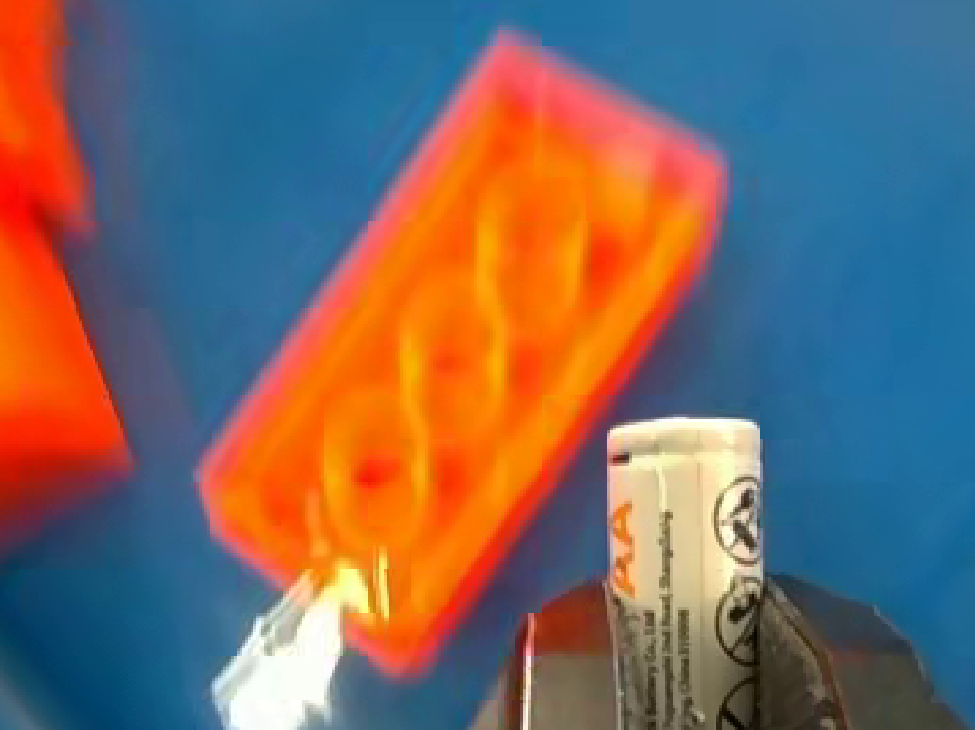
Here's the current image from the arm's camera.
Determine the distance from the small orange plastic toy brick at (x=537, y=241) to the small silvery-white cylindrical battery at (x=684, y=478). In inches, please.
2.0
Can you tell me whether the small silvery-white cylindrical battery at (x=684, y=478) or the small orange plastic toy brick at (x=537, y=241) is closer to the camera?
small silvery-white cylindrical battery
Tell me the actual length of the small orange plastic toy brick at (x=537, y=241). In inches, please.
2.8
